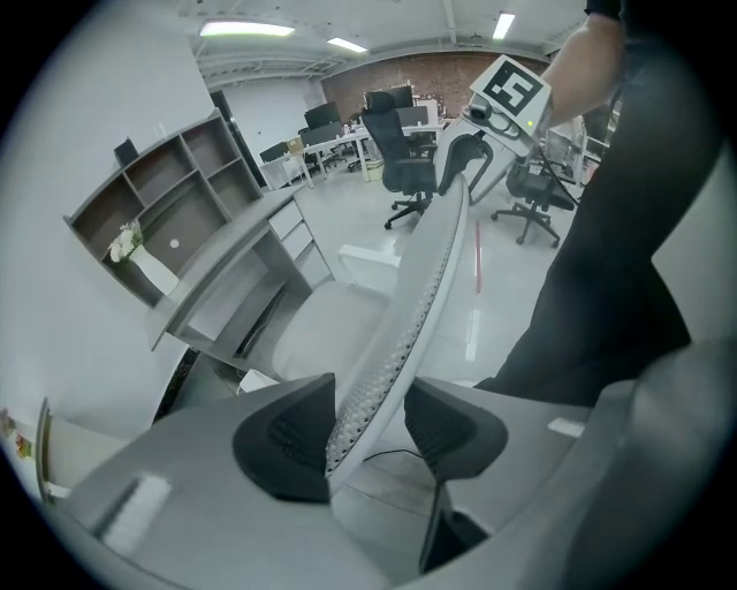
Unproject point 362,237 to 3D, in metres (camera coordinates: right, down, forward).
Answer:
(-0.065, -0.531, 1.629)

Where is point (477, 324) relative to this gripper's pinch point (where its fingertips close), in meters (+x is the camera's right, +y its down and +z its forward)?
(0.629, 0.132, 0.807)

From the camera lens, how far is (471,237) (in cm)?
134.7

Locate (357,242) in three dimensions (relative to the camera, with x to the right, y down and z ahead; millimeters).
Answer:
(-106, -475, 1596)

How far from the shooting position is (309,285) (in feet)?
3.700

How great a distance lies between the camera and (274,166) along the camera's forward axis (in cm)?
311.0

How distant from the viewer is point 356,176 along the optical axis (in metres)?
2.903

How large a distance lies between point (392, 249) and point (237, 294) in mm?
1220

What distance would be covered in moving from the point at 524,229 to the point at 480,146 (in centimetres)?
155.6

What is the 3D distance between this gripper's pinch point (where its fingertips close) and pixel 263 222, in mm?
878

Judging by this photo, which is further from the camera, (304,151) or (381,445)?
(304,151)

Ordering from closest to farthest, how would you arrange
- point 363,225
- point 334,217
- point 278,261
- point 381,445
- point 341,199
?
point 381,445 < point 278,261 < point 363,225 < point 334,217 < point 341,199

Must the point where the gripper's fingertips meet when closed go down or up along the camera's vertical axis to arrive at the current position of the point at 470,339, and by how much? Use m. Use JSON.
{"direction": "down", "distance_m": 0.208}

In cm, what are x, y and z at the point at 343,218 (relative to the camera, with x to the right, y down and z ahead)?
(-29.7, -88.4, 195.2)

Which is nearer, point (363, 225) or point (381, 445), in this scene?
point (381, 445)

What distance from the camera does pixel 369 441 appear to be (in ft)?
0.224

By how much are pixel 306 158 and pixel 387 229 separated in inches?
124.46

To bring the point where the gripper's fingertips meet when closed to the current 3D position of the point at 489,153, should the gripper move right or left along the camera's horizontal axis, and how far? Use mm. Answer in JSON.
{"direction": "right", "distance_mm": 158}

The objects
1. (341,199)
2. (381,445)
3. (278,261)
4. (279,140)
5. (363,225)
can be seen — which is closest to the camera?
(381,445)

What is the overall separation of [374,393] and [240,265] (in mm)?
1264

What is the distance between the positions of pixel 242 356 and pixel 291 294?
623mm

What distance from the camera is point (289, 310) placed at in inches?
50.13

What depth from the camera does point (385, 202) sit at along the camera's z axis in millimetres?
2002

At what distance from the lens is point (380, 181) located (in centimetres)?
250.1

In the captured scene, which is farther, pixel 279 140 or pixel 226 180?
pixel 279 140

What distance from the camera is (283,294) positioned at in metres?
1.388

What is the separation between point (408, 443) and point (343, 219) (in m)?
2.083
